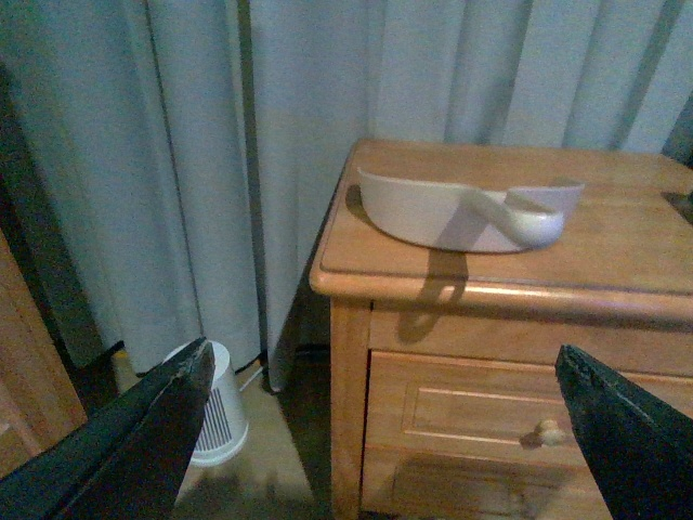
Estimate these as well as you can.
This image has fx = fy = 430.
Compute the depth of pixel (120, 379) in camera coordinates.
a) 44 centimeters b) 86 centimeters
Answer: b
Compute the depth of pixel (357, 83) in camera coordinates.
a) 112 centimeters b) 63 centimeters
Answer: b
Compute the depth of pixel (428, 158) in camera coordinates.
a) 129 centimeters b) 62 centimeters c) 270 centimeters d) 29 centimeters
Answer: b
